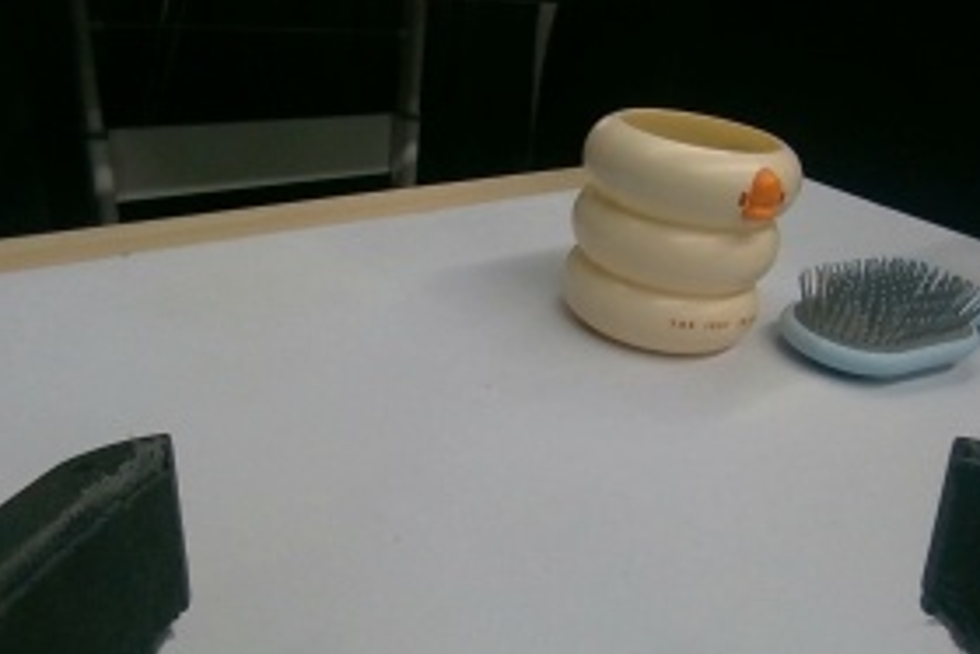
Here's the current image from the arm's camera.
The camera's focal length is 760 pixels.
A gripper closing on the cream ringed holder located at (684, 236) needs an opening of about 9.5 cm.
